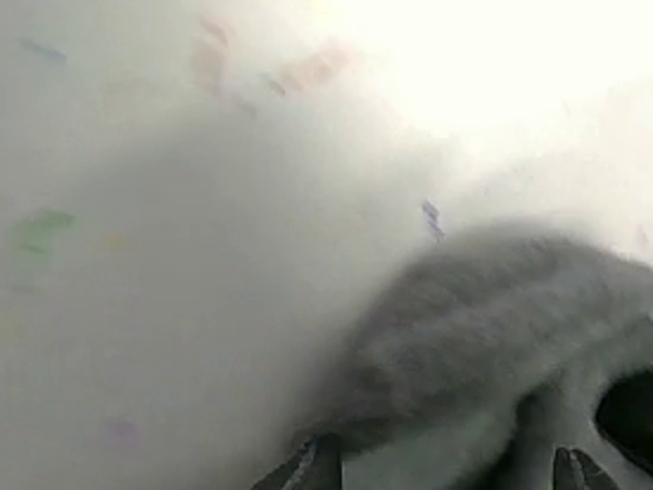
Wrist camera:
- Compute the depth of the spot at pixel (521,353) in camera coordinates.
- 6.4 inches
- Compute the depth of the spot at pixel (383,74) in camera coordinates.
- 5.7 inches
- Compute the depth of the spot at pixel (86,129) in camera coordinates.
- 4.6 inches
